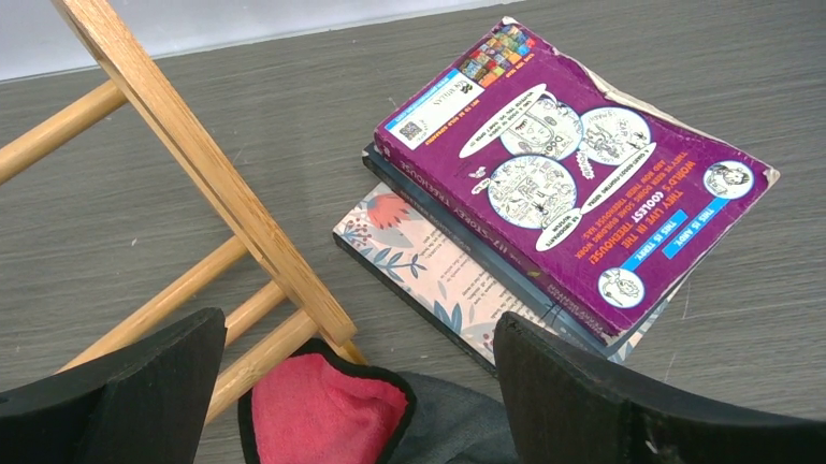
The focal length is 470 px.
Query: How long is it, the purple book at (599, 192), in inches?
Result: 7.8
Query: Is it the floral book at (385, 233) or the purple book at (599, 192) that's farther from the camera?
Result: floral book
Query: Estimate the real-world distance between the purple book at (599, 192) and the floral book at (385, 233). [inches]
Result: 5.4
